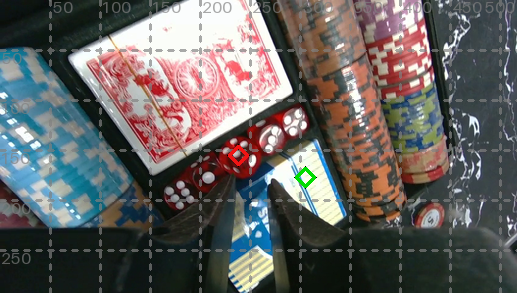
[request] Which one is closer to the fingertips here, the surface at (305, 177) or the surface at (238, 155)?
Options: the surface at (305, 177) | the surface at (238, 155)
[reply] the surface at (238, 155)
